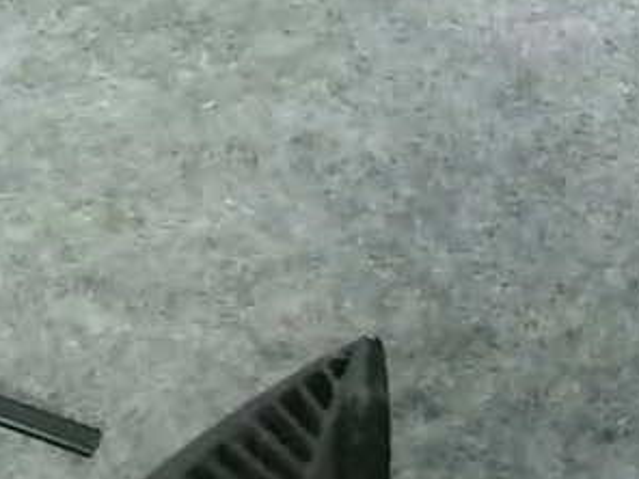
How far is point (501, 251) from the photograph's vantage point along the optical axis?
190 millimetres

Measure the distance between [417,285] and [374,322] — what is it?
0.036ft

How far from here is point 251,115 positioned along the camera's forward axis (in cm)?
20.5

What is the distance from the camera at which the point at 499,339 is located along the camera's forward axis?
181mm

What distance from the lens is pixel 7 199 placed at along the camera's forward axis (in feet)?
0.65

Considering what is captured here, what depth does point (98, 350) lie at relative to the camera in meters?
0.18

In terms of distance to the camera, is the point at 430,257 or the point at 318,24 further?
the point at 318,24

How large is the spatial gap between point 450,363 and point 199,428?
4.6 cm

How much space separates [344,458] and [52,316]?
86 mm

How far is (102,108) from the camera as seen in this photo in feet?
0.68

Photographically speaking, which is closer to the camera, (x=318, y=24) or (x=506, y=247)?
(x=506, y=247)

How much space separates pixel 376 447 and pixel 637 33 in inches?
5.15

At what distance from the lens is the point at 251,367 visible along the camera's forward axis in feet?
0.59

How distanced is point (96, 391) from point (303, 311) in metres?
0.04

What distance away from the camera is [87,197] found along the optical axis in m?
0.20

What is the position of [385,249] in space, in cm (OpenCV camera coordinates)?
(1.3, 0.2, 19.0)

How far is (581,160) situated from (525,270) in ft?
0.10

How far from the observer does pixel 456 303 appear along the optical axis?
18.5cm

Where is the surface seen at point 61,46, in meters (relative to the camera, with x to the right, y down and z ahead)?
(-0.054, -0.041, 0.214)

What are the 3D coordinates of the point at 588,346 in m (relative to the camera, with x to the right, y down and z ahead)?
(0.051, 0.020, 0.180)
